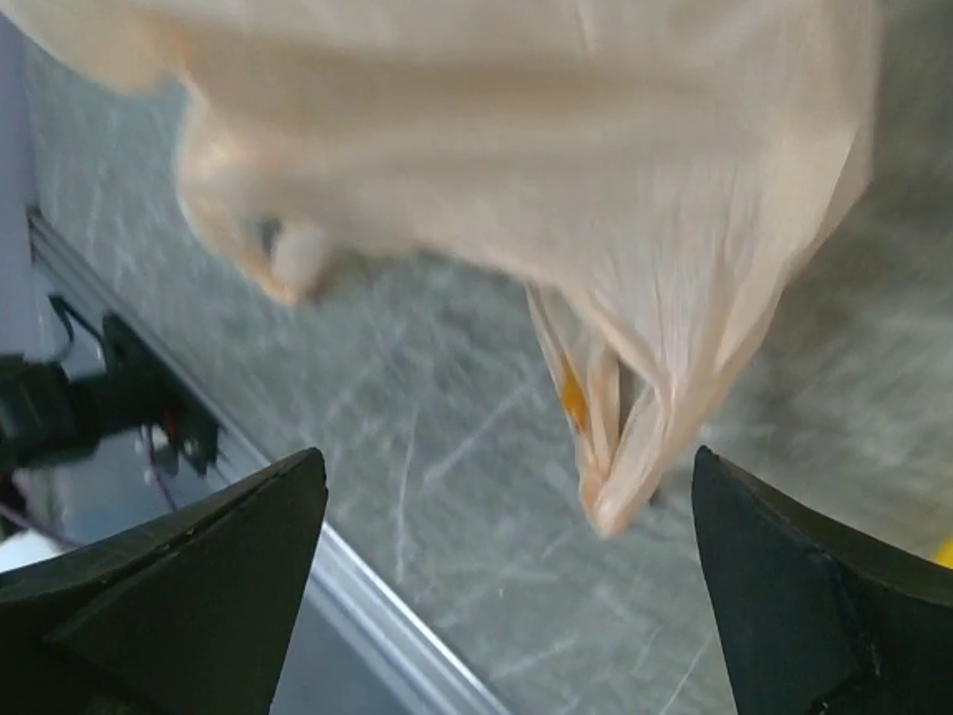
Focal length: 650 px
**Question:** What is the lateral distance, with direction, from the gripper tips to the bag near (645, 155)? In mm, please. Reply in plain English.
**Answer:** Roughly 44 mm right for the bag.

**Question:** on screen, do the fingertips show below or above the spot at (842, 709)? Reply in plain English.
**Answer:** The fingertips appear above the spot at (842, 709) in the camera image.

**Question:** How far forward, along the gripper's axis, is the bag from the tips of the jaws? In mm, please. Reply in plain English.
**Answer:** Close to 120 mm.

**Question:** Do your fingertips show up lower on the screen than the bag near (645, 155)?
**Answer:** Yes.

